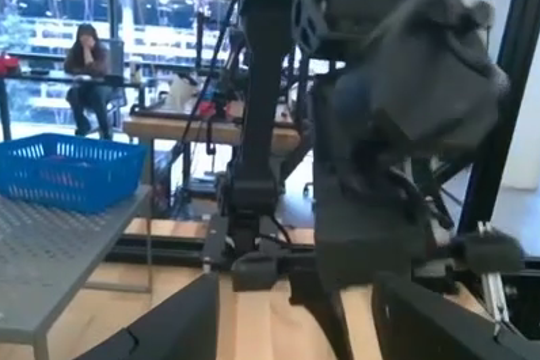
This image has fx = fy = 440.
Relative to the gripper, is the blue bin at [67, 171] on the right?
no

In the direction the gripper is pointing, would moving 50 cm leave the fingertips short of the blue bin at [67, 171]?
no

